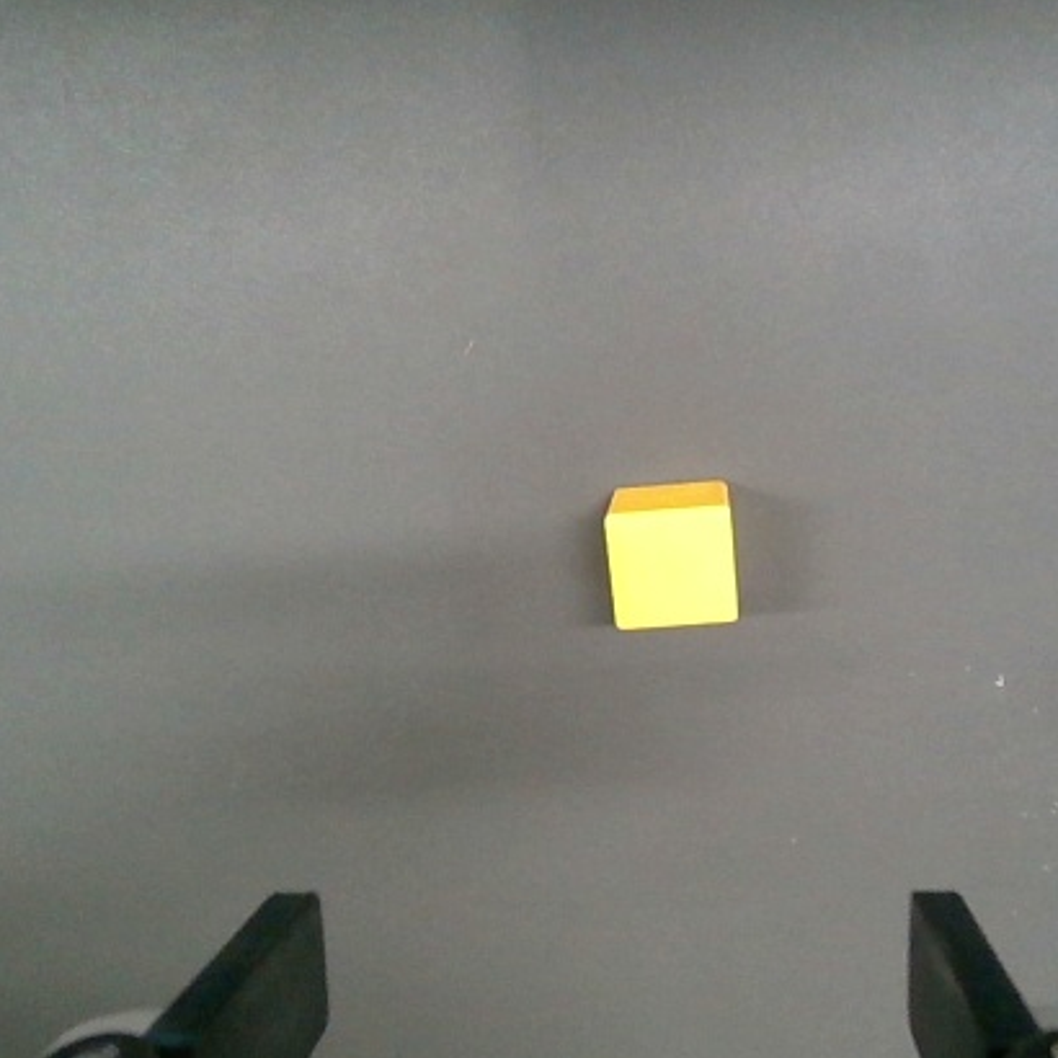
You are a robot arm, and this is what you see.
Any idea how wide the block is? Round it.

Around 5cm

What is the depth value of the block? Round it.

Around 40cm

